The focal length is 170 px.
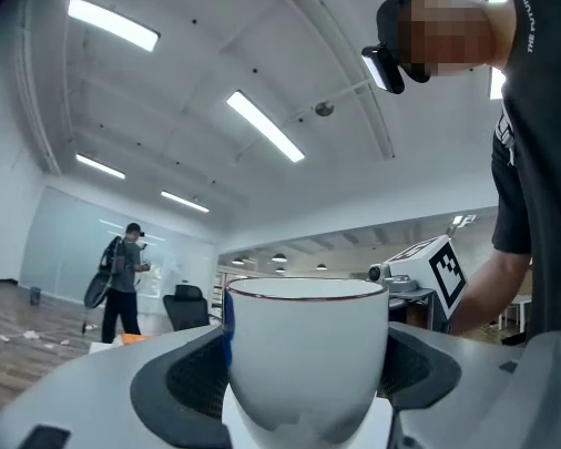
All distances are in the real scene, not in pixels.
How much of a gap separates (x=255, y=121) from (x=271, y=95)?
92.4cm

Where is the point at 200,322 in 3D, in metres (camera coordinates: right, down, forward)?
(-0.877, 0.997, 1.538)

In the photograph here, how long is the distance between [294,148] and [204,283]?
4.921 meters

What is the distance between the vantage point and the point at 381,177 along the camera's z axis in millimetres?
2661

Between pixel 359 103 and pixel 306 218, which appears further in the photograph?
pixel 306 218

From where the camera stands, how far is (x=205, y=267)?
529.7cm

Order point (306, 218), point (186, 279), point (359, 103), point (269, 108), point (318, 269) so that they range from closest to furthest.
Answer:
1. point (359, 103)
2. point (269, 108)
3. point (306, 218)
4. point (186, 279)
5. point (318, 269)

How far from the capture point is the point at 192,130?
313.6cm

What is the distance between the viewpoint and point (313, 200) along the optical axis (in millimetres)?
3613

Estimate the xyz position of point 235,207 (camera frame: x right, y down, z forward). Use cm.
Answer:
(-153.8, -57.8, 575.7)

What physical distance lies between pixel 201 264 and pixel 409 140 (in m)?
6.343

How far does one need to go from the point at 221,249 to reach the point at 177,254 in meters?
1.460

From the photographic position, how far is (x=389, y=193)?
97.44 inches

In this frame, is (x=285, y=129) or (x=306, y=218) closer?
(x=285, y=129)

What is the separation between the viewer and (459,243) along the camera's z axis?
362.5cm

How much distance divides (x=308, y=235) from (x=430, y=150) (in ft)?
9.296

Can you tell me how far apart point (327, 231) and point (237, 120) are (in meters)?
2.677

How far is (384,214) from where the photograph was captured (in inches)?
95.77

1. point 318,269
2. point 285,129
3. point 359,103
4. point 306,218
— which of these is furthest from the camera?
point 318,269

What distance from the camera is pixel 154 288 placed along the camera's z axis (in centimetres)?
400.8

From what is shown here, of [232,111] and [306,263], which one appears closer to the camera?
[232,111]

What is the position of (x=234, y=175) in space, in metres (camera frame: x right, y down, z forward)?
(-1.232, -1.300, 4.427)

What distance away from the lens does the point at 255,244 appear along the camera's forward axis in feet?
14.796
